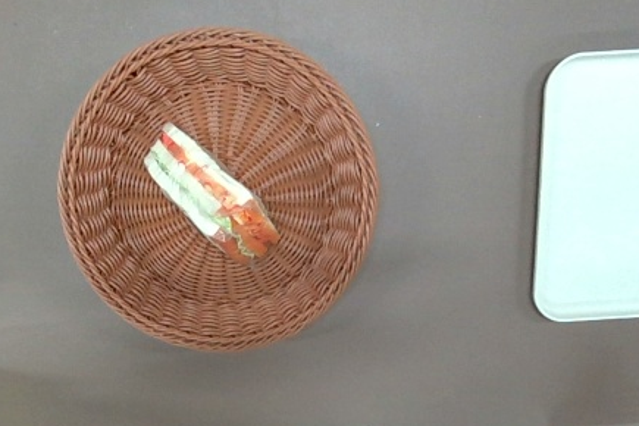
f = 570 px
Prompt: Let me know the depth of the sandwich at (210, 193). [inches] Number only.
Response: 18.4

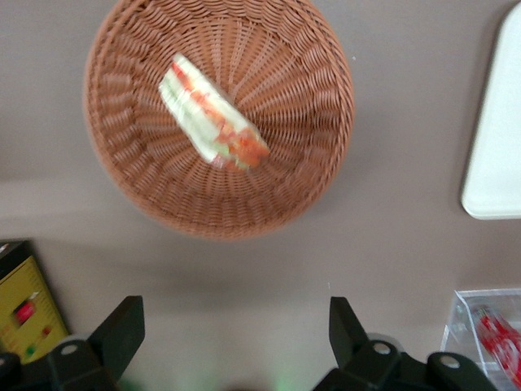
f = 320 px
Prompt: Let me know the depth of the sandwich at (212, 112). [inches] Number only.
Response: 11.4

